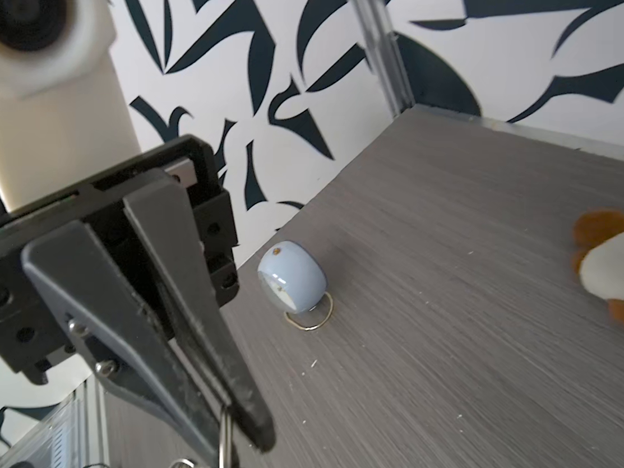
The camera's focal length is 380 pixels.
The spot at <134, 396> lies at roughly 4 in from the camera.
Of the two, the spot at <264, 92> and the spot at <484, 211>, the one nearest the camera is the spot at <484, 211>.
Of the spot at <555, 0> and the spot at <551, 357>, the camera is farther from the spot at <555, 0>.
The spot at <414, 243> lies at roughly 20 in from the camera.
The spot at <198, 88> appears at a camera distance of 23 in.
A string stretched from the spot at <134, 396> to the spot at <198, 88> would measure 21 in.
